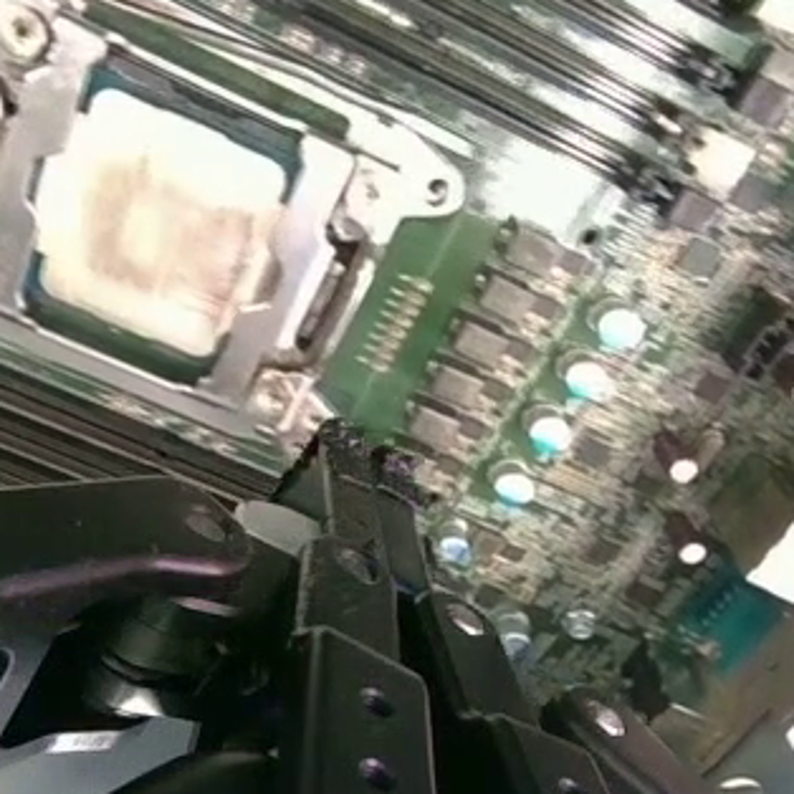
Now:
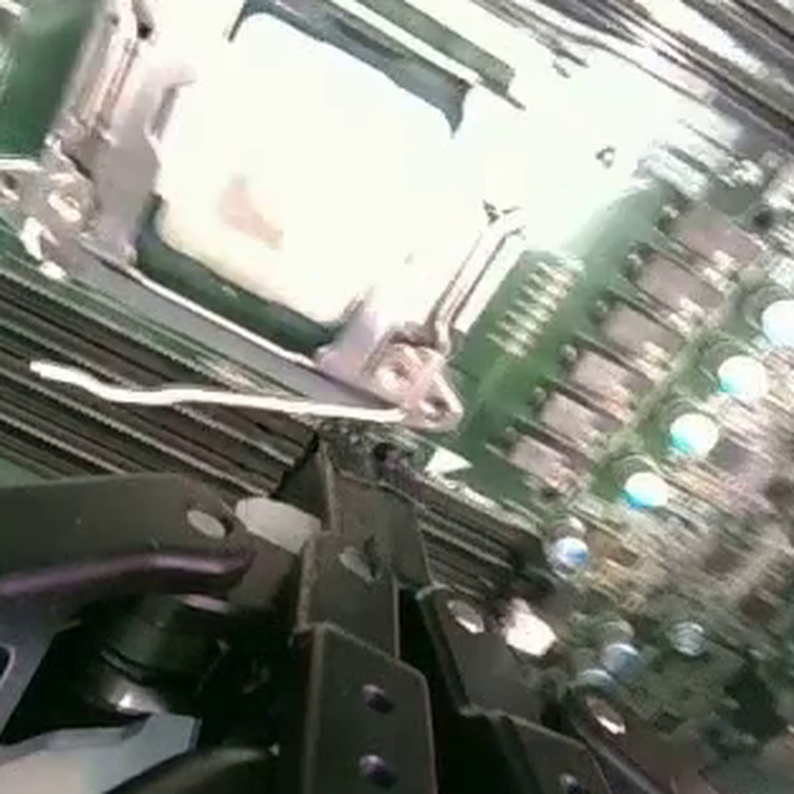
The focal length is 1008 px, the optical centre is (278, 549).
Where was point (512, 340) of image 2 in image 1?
[378, 360]
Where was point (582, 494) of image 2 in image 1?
[465, 496]
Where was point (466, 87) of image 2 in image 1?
[300, 137]
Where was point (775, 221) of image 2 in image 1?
[602, 237]
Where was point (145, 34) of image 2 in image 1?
[11, 112]
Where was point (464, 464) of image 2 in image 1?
hidden
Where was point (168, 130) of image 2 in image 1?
[41, 194]
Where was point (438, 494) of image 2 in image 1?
hidden
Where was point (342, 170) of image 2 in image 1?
[198, 219]
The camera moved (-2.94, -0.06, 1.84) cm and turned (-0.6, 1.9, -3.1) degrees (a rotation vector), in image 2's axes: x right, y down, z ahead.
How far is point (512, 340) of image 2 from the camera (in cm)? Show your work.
Match in image 1: (378, 360)
Lens distortion: small
Without the rotation = (378, 360) rotated by (0.6, -1.9, 3.1) degrees = (355, 354)
Shift in x = 355 - 512 = -157 px
Pixels from centre = 355 - 278 = 77 px
Depth = (focal length * move right - pixels from centre * move ahead) / shift = (1008 * (-2.94) - 77 * 1.84) / (-157) = (-2963.52 - 141.68) / (-157) = -3105.2 / (-157) = 19.8 cm
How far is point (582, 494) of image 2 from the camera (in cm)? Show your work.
Match in image 1: (465, 496)
Lens distortion: small
Without the rotation = (465, 496) rotated by (0.6, -1.9, 3.1) degrees = (434, 495)
Shift in x = 434 - 582 = -148 px
Pixels from centre = 434 - 278 = 156 px
Depth = (focal length * move right - pixels from centre * move ahead) / shift = (1008 * (-2.94) - 156 * 1.84) / (-148) = (-2963.52 - 287.04) / (-148) = -3250.56 / (-148) = 22.0 cm
